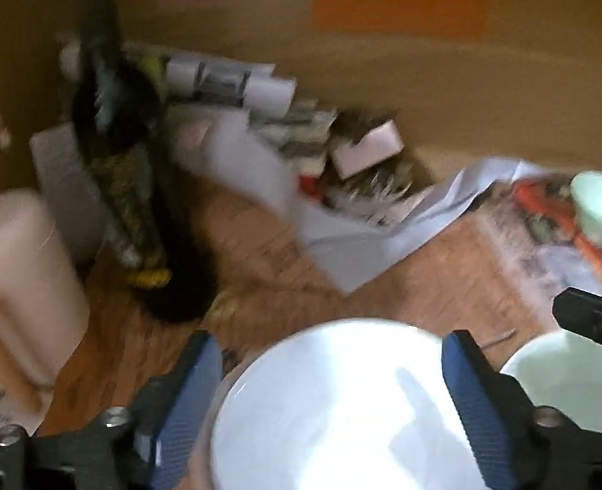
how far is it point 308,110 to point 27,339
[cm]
32.4 cm

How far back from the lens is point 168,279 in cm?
30.1 cm

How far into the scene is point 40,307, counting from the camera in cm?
22.6 cm

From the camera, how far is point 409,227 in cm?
41.3 cm

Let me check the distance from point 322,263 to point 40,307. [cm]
24.7 cm

